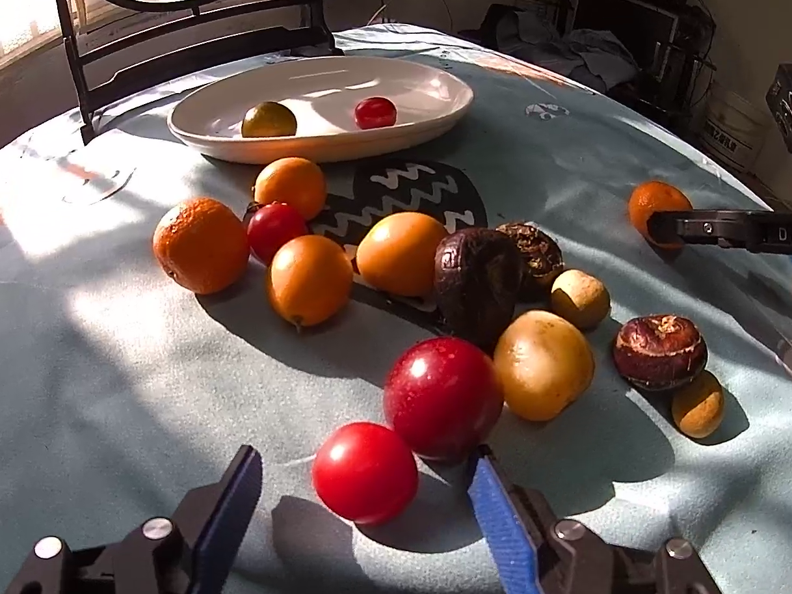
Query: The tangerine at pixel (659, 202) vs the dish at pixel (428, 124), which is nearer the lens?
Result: the tangerine
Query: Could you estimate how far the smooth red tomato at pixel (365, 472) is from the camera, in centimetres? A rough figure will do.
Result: around 11 cm
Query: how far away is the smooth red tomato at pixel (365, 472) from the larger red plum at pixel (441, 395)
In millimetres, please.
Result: around 31 mm
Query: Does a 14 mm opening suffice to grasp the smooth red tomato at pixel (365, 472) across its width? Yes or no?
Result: no
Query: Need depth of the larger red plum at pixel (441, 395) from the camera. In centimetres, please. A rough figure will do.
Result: around 11 cm
